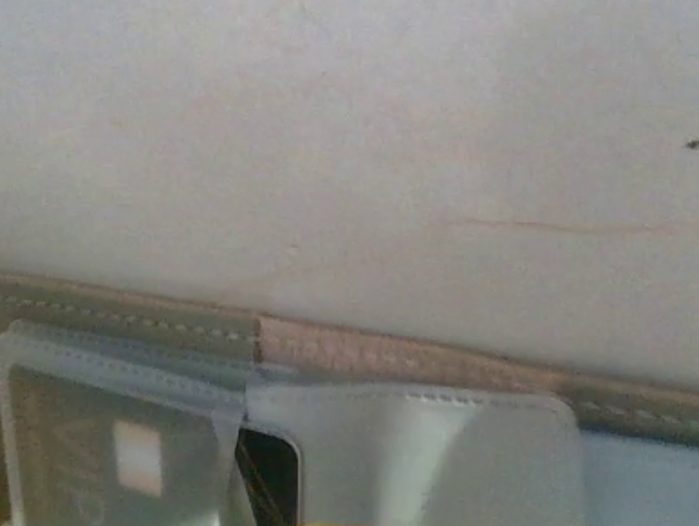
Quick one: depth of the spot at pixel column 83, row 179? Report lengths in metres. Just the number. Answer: 0.113
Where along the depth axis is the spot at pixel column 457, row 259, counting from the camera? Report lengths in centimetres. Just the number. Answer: 9.7
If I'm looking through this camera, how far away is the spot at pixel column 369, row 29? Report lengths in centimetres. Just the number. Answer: 9.4
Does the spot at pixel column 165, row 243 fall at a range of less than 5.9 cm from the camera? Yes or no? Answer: no
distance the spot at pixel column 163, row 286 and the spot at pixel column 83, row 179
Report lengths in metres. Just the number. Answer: 0.021
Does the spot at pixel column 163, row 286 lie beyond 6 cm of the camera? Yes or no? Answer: yes
